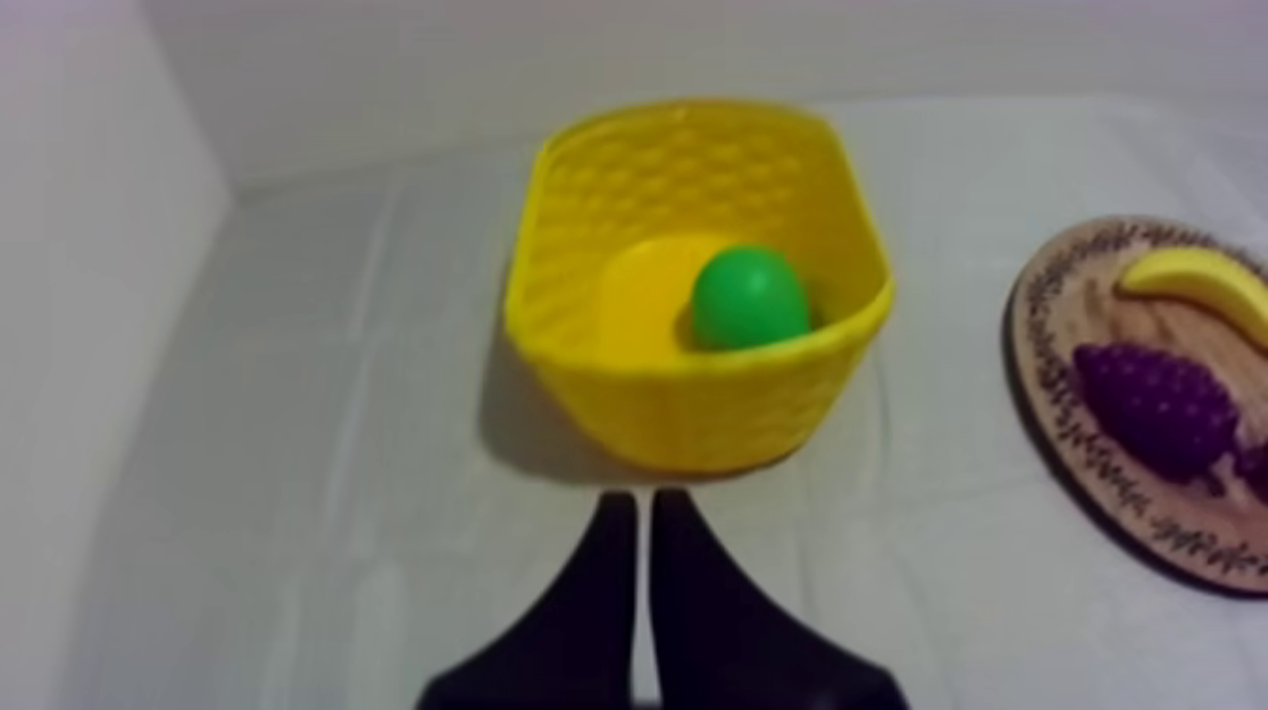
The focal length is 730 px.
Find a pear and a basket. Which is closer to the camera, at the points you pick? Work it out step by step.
Pear: at (750, 295), depth ≈ 41.1 cm
Basket: at (699, 406), depth ≈ 33.8 cm
Depths: 33.8 < 41.1
Closer: basket
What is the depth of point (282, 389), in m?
0.497
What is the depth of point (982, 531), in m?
0.365
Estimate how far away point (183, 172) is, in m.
0.591
